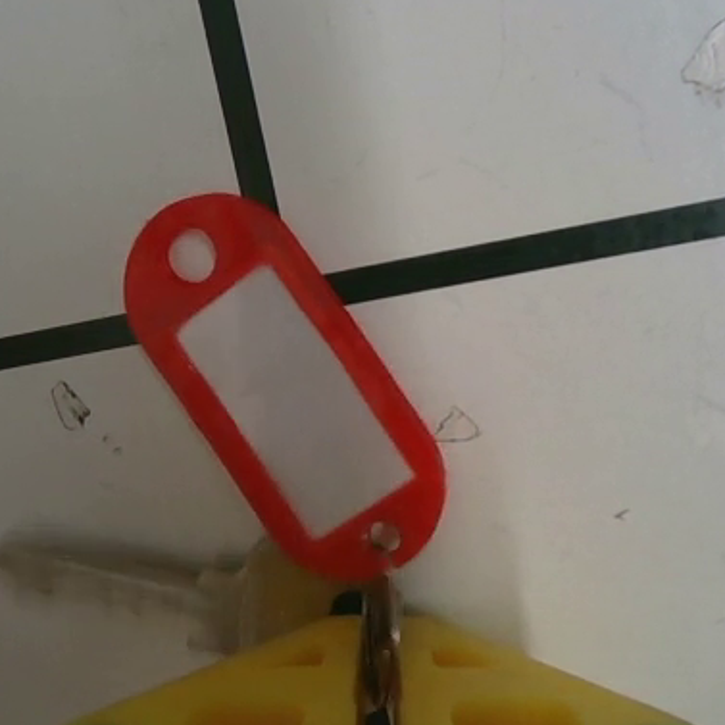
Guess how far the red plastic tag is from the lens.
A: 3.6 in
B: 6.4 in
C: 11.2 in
A
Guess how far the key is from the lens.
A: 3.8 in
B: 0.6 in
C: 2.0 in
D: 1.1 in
A
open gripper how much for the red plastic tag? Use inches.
0.9 in
